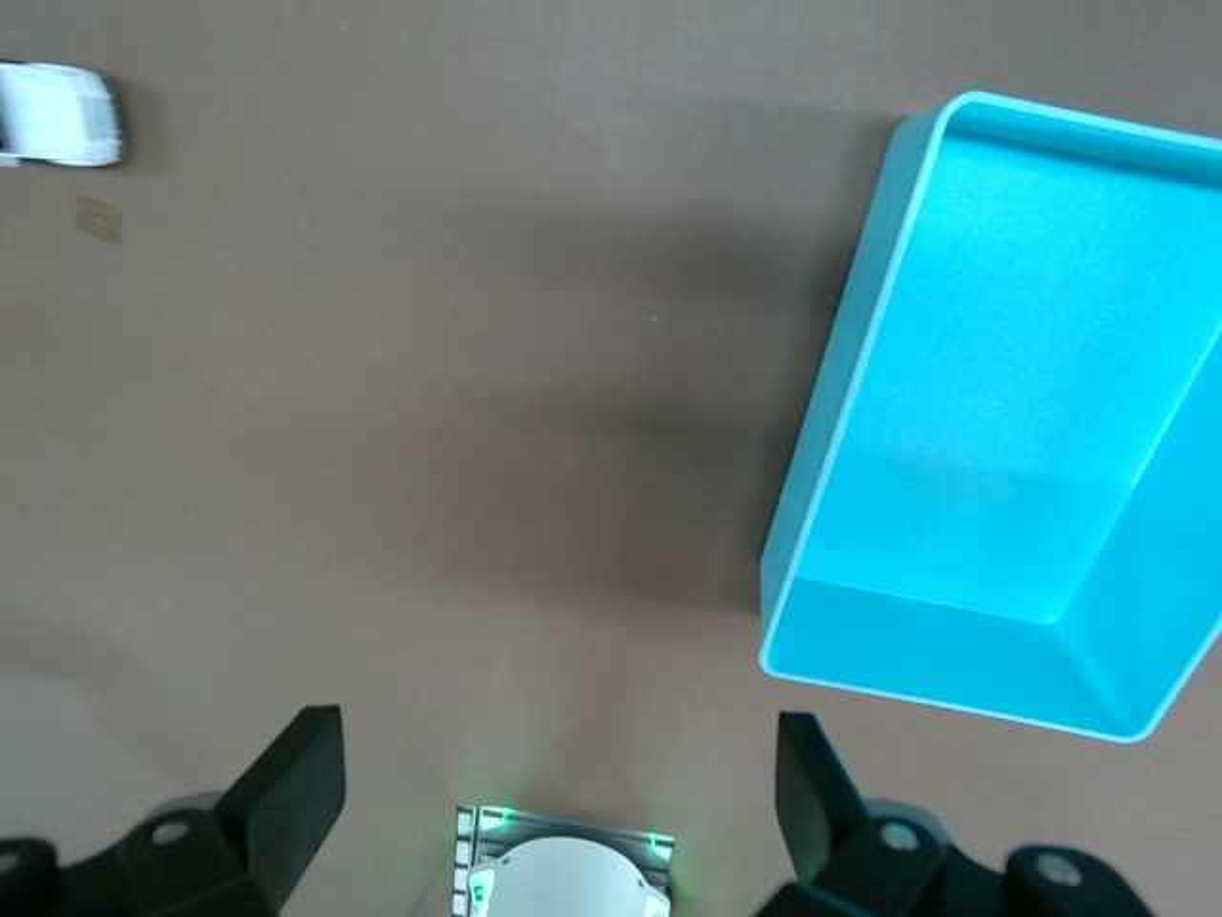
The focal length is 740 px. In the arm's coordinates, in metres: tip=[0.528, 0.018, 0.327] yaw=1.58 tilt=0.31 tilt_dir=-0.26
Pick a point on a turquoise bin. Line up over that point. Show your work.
Turquoise bin: at (995, 539)
Where the gripper would land: (635, 345)
Error right in the image ≈ 0.246 m
Error up in the image ≈ -0.132 m
Image right, in the arm's axes = (cos(yaw), sin(yaw)) = (cos(1.58), sin(1.58)) = (-0.009, 1.000)
Image up, in the arm's axes = (-sin(yaw), cos(yaw)) = (-1.000, -0.009)
Move = error right · image right + error up · image up = 0.246 · (-0.009, 1.000) + (-0.132) · (-1.000, -0.009) = (0.130, 0.247) m
Target = tip + move = (0.528, 0.018) + (0.130, 0.247) = (0.658, 0.265) m
Length of the move = √(0.130² + 0.247²) = 0.279 m
Already lined up (within 0.02 m)? 0.279 ≥ 0.02, so no
